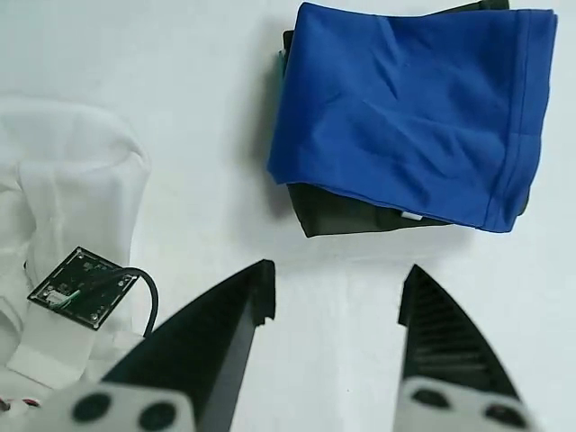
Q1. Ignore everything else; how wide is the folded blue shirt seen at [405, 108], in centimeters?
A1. I'd say 16 centimeters.

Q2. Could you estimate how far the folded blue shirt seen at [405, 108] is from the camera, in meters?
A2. 0.26 meters.

